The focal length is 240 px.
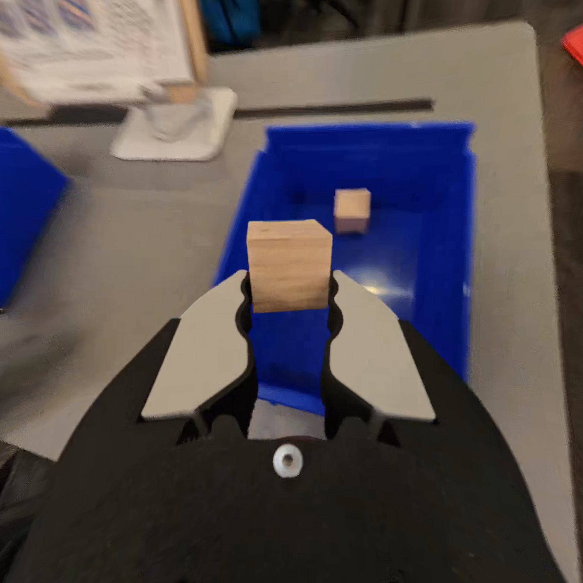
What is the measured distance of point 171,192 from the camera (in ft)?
1.380

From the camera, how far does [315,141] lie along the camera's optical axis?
28.2 cm

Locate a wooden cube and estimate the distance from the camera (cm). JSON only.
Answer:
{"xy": [288, 266], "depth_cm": 11.3}

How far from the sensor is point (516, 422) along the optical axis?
0.238 m

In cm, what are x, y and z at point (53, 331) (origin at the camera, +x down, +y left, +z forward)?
(6.2, 36.8, 37.8)

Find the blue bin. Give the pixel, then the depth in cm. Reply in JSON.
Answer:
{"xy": [438, 284], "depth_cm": 23.3}

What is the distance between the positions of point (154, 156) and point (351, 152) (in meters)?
0.373

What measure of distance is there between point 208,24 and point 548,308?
2.226 metres

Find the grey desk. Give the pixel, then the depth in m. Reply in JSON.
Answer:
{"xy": [151, 258], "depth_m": 0.385}

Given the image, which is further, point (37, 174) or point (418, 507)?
point (37, 174)

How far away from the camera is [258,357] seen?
30.6 cm

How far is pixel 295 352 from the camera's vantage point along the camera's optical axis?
0.299m

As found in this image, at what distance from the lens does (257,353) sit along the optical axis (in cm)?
30.8

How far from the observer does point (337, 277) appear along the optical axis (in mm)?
116

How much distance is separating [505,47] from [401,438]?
599mm

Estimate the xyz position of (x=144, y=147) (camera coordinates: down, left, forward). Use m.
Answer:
(-0.273, 0.278, 0.463)

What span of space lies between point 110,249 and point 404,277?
0.454 meters

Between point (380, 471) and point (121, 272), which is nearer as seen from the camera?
point (380, 471)

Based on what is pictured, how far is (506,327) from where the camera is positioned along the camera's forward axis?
10.39 inches
